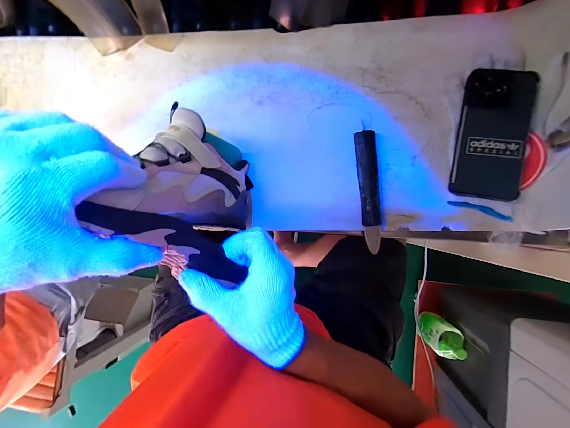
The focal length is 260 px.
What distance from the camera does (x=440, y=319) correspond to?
85.5 cm

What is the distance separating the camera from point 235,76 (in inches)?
15.47

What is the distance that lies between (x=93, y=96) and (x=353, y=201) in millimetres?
443

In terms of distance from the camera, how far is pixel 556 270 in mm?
371

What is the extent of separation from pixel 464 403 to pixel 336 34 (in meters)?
0.954

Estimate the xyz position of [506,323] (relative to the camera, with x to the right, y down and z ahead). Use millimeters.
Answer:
(494, 245, 584)

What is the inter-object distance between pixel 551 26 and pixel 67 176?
52.3 centimetres

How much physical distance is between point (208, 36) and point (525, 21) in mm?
425

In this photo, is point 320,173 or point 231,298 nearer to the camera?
point 231,298

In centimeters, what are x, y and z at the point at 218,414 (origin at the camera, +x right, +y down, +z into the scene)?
(-6.0, 18.0, 23.5)

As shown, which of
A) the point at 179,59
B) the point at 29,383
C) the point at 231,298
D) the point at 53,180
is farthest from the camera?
the point at 29,383

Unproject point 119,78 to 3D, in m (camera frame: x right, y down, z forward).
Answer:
(-0.263, -0.216, 0.416)

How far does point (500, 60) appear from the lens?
34.5 cm

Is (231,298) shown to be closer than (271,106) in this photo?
Yes

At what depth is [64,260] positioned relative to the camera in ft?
0.569

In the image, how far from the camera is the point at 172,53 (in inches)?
15.91

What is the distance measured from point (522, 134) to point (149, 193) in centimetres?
43.1

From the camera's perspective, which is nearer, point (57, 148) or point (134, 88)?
point (57, 148)

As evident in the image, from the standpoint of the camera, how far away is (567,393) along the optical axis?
0.442 meters

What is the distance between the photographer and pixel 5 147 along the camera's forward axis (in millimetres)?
142

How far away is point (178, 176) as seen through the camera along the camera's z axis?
26.7 centimetres

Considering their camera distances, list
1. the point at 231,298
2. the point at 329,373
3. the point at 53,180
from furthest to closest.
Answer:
the point at 329,373, the point at 231,298, the point at 53,180

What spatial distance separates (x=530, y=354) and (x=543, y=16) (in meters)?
0.581
